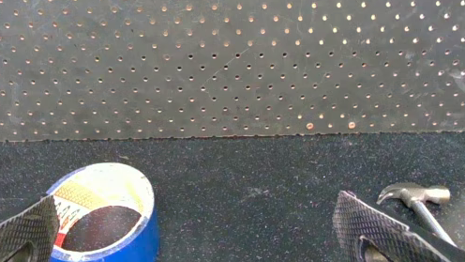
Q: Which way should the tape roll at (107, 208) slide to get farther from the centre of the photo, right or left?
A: Left.
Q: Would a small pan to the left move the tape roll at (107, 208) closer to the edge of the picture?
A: No.
